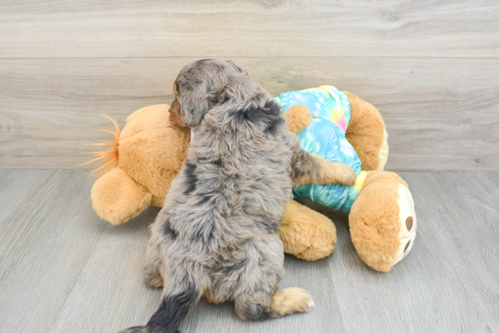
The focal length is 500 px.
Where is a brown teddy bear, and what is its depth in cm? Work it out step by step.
Pixel: (299, 224)
Opposite edges: (95, 157), (411, 206)
Span in pixels = sqrt((411 - 95)**2 + (206 - 157)**2) = 320 px
True span ~ 38.0 cm
Distance = focal length * true span / span in pixels = 500 * 38.0 / 320 = 59.4 cm
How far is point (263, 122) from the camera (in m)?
0.514
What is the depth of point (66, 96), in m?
0.702
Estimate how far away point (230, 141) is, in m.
0.502
